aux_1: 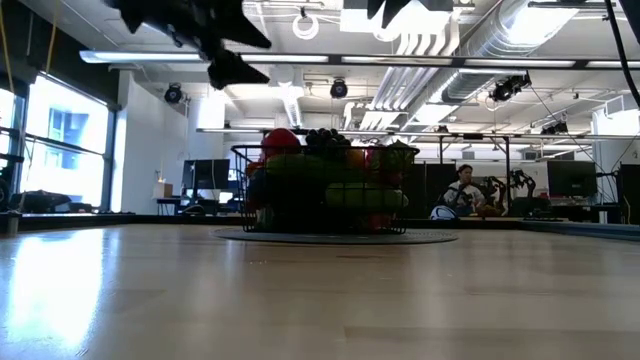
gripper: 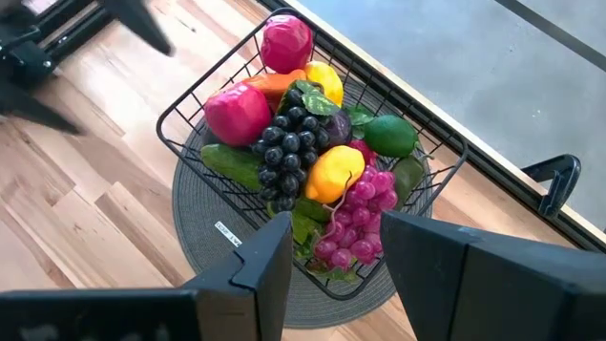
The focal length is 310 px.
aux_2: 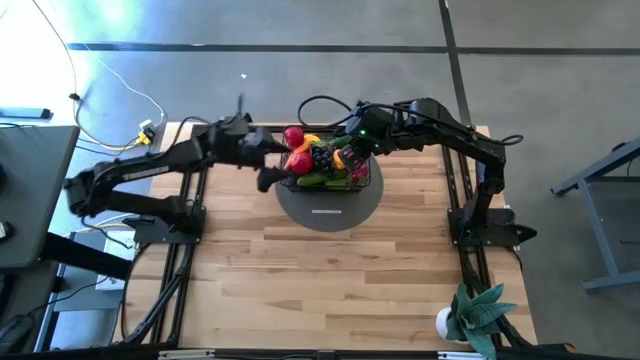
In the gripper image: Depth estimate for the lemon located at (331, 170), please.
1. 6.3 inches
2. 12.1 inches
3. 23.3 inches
2.
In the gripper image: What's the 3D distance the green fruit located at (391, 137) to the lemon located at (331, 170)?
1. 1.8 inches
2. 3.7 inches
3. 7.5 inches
2.
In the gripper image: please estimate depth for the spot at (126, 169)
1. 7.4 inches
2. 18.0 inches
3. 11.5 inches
2.
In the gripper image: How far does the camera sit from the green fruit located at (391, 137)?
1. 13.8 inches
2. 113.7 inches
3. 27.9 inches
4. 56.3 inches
1.
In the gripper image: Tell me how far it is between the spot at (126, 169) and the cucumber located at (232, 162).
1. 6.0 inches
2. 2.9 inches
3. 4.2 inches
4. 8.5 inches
4.
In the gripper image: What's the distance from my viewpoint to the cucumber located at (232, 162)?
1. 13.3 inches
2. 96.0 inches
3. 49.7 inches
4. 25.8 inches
1.
